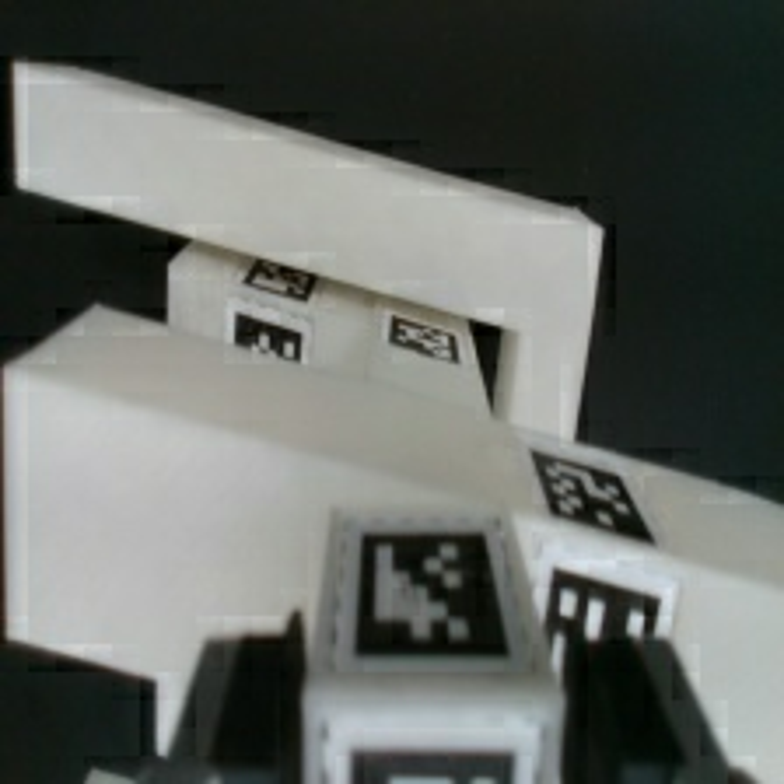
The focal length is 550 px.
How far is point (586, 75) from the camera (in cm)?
18.1
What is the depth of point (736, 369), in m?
0.19
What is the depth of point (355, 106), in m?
0.19
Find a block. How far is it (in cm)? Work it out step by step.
Pixel: (526, 267)
Opposite edges: (15, 165), (591, 330)
Size in pixels = sqrt((591 - 15)**2 + (330 - 165)**2) = 599 px
Physical size ~ 17.4 cm
Depth = focal length * physical size / size in pixels = 550 * 17.4 / 599 = 16.0 cm
